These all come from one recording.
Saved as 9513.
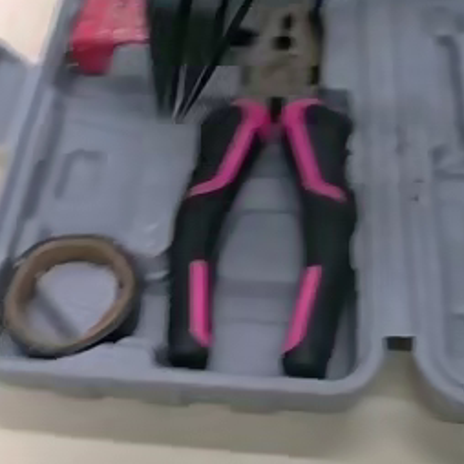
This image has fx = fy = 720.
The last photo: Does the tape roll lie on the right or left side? left
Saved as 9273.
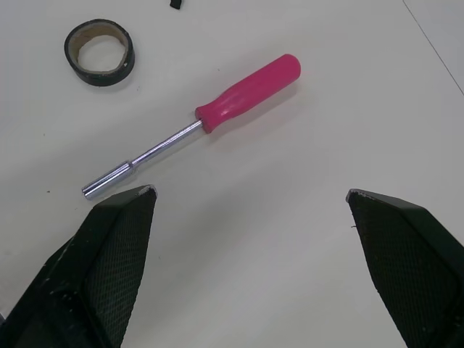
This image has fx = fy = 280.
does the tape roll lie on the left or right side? left
